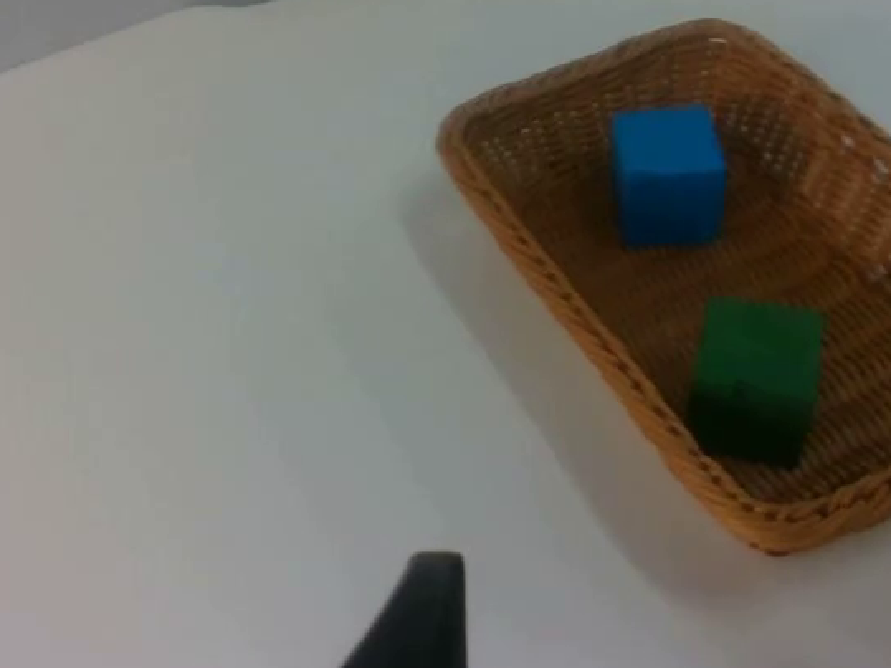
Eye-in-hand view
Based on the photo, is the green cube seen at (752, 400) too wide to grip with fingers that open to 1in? yep
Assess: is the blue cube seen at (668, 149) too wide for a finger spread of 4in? nope
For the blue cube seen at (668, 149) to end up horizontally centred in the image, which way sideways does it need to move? left
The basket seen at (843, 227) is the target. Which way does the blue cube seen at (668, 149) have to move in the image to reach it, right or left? right
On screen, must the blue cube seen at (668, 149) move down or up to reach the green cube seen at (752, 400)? down
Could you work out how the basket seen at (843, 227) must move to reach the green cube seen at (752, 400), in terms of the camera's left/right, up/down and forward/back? 2.9in to the left; 3.2in down; 4.3in back
